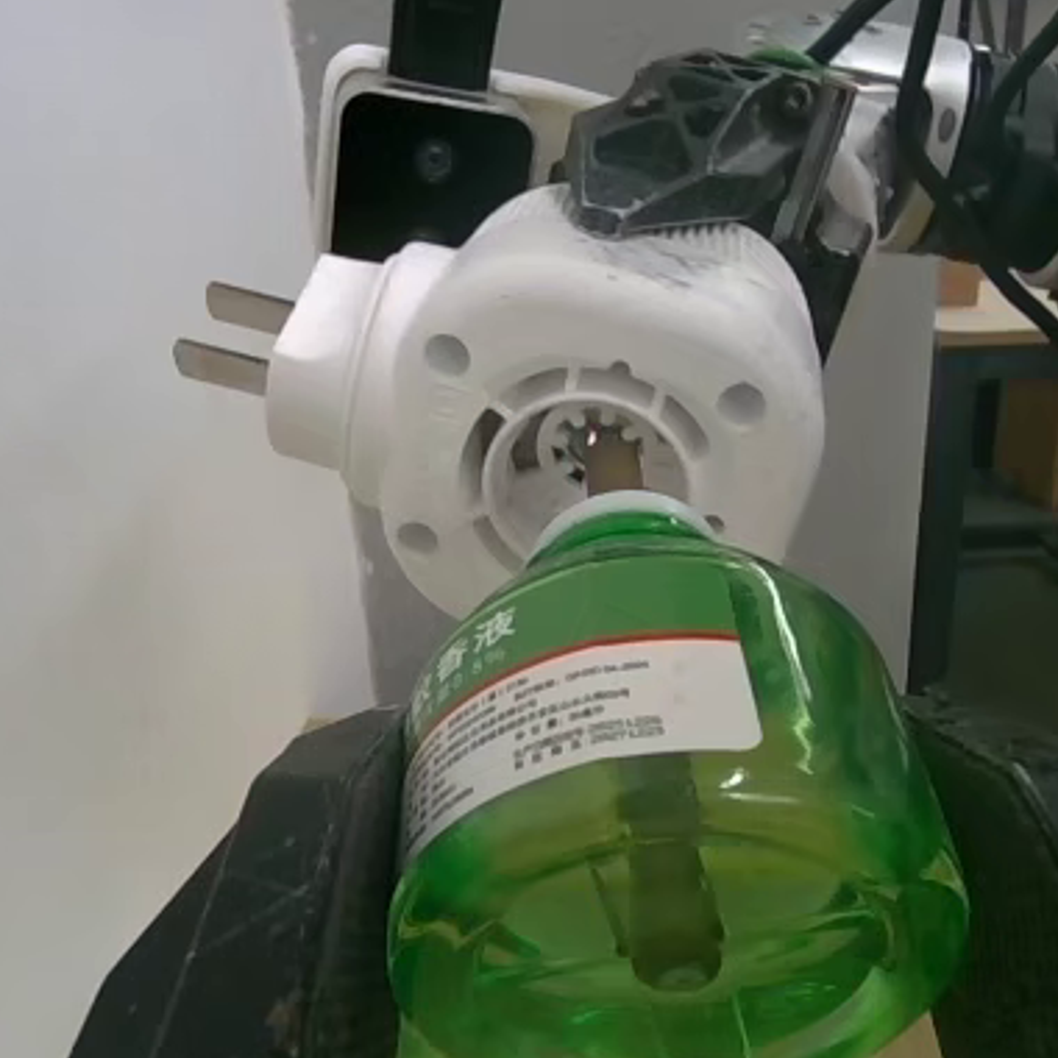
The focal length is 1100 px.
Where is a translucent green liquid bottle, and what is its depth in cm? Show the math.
Pixel: (683, 895)
Edge pixels: (408, 781), (946, 827)
Size in pixels = √((946 - 408)² + (827 - 781)²) = 540 px
Real size ≈ 3.8 cm
Distance = focal length × real size / size in pixels = 1100 × 3.8 / 540 = 7.7 cm
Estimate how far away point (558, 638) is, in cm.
7.9
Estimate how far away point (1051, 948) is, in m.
0.066
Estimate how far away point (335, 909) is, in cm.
6.6
